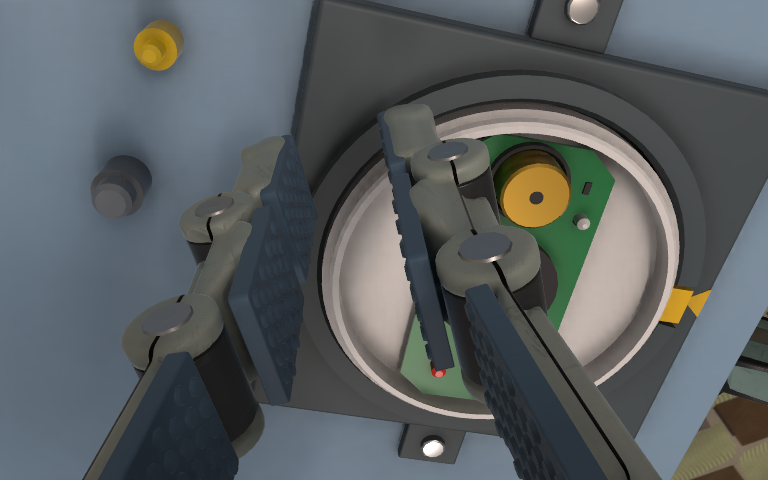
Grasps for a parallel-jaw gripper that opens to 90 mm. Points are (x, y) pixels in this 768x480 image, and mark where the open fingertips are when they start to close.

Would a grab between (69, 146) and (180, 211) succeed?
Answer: Yes

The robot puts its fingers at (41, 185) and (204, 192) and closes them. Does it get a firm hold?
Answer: Yes

